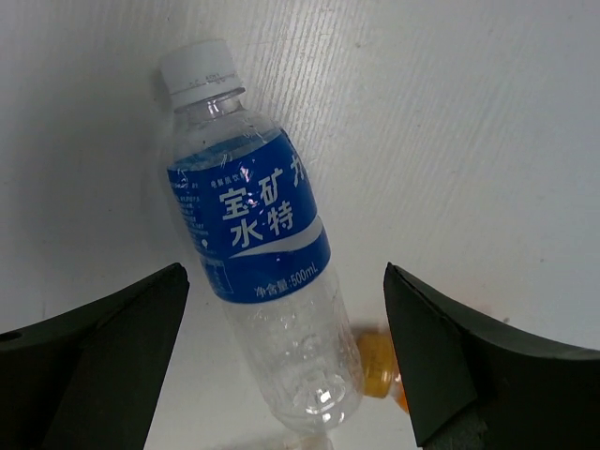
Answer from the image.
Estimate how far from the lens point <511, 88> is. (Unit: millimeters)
Roughly 222 mm
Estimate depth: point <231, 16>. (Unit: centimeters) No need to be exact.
Roughly 18 cm
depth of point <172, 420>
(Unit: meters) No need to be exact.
Roughly 0.26 m
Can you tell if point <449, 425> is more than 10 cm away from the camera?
Nope
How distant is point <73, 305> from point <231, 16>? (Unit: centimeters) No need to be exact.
Roughly 18 cm
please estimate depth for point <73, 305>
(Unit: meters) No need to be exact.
Roughly 0.21 m
